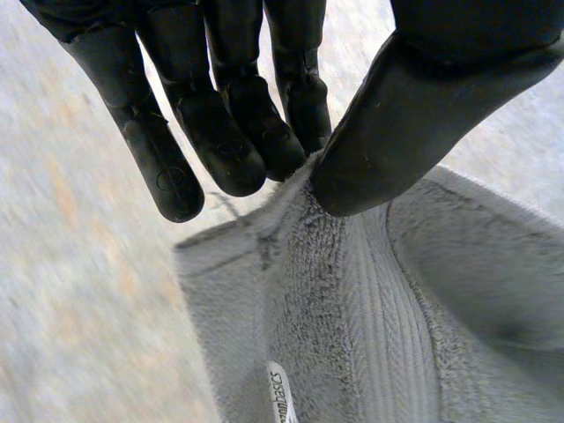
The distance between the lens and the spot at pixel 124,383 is 48.5 cm.
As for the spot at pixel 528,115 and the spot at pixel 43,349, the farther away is the spot at pixel 528,115.
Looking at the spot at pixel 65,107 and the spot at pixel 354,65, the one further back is the spot at pixel 354,65.
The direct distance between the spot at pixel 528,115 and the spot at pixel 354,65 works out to 49.1 cm.
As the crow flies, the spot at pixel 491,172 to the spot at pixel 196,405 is 77.4 cm.
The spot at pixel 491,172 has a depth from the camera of 79.4 cm.
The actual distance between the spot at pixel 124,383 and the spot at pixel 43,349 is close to 11.7 cm.
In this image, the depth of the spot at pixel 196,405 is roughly 50.8 cm.
